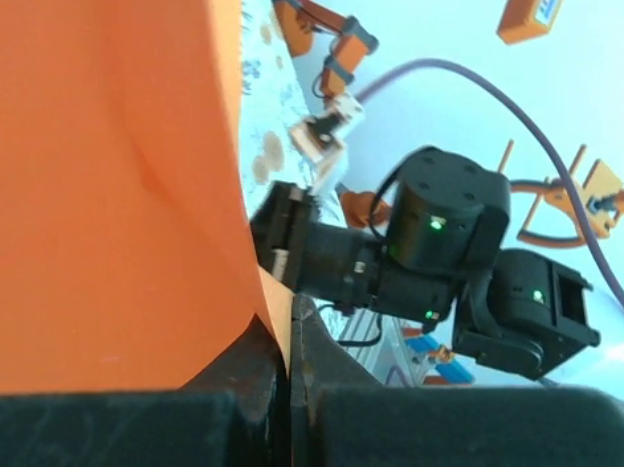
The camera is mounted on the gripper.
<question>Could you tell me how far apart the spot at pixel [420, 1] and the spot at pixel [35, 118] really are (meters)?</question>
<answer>about 0.515 metres</answer>
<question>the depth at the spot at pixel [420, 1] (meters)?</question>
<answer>about 0.634 metres</answer>
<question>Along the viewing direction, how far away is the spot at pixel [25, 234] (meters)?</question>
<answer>about 0.245 metres</answer>
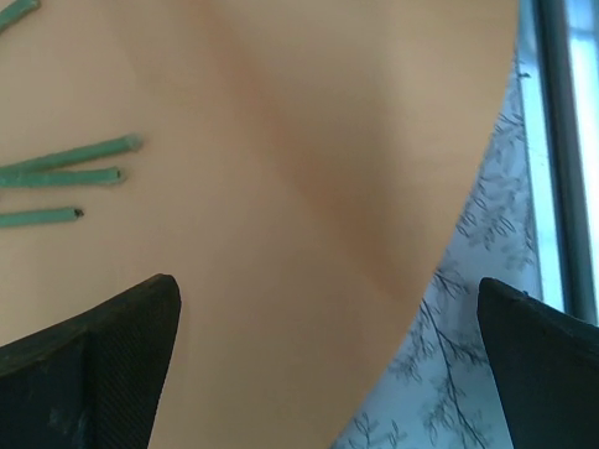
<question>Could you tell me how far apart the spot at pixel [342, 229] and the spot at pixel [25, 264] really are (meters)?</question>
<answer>about 0.133 metres</answer>
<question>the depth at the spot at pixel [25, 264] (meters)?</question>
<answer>about 0.203 metres</answer>
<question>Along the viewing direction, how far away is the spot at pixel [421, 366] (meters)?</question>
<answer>about 0.160 metres</answer>
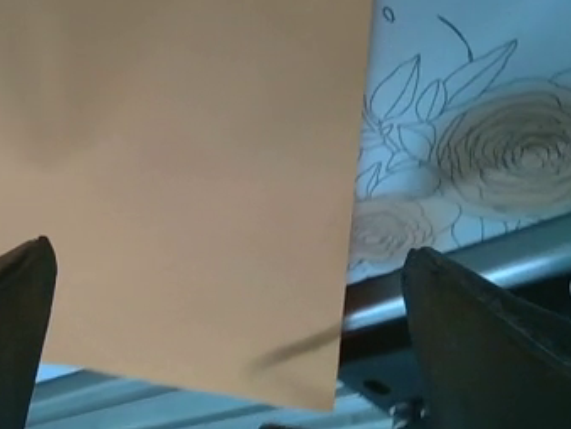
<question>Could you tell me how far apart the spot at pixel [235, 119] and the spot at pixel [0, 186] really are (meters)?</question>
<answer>about 0.075 metres</answer>
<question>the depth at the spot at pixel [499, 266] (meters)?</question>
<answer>about 0.170 metres</answer>
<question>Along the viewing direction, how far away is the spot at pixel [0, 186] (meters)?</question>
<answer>about 0.177 metres</answer>
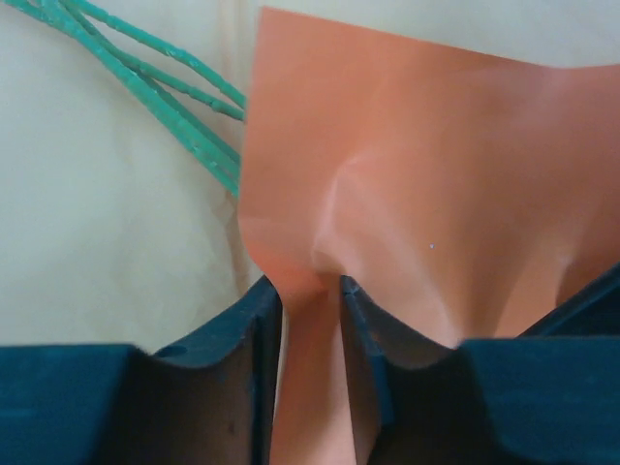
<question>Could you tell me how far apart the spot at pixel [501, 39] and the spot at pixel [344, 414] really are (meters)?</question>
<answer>about 0.200 metres</answer>
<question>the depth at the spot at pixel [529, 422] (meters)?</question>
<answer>about 0.029 metres</answer>
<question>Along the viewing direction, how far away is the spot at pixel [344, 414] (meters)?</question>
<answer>about 0.149 metres</answer>
